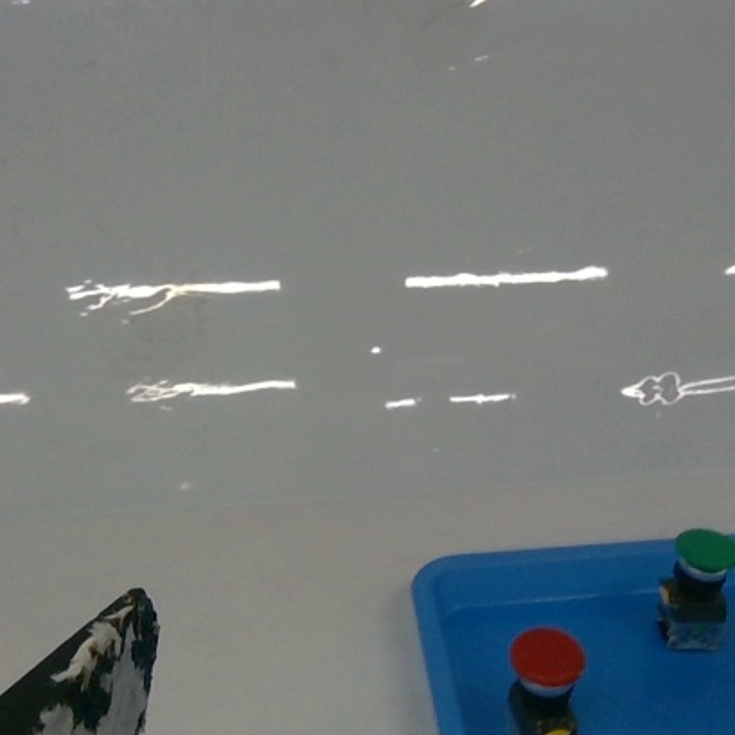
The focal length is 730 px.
Please give distance of the green button at 707,549 from the red button at 547,656. (Unit: centimetres) Digits only. 14.5
How wide is the red button at 547,656, so I know how far to open the claw (centimetres)? Digits only. 3.8
nearer the camera? the green button at 707,549 or the red button at 547,656 red button
